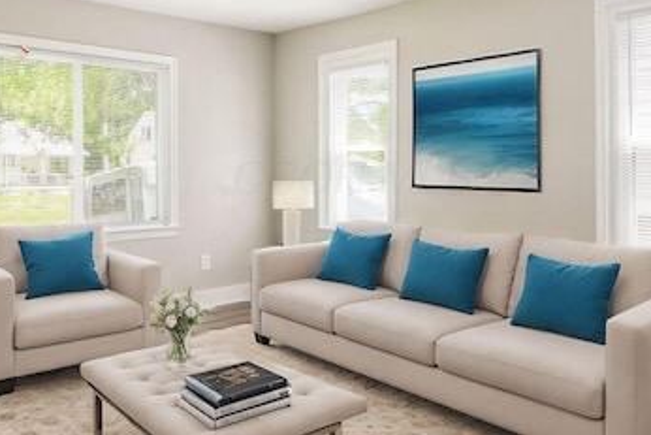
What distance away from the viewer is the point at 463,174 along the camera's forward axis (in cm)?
425

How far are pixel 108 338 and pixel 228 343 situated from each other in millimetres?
879

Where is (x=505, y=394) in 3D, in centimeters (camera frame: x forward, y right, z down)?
(279, 82, 80)

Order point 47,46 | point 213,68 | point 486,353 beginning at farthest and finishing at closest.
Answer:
point 213,68
point 47,46
point 486,353

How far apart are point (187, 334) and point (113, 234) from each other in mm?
2695

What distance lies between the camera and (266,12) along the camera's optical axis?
16.6 feet

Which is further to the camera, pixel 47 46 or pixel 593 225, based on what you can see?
pixel 47 46

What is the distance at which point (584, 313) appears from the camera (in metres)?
2.90

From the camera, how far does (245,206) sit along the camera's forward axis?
5.88m

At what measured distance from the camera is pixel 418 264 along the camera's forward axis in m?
3.77

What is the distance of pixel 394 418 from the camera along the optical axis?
3.16 meters

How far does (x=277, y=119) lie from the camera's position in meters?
5.95

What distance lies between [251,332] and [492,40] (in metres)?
2.76

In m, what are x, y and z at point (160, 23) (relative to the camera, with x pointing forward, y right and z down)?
(5.19, -1.40, -1.67)

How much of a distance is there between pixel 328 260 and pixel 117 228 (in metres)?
1.88

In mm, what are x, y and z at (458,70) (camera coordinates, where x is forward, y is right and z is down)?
(4239, 947, -1048)

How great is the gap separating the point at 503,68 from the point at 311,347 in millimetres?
2203

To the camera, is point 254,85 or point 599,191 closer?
point 599,191

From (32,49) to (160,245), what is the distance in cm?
184

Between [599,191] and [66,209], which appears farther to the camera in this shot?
[66,209]

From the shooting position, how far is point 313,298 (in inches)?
155

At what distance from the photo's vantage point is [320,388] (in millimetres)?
2462

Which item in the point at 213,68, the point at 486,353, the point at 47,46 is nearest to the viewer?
the point at 486,353
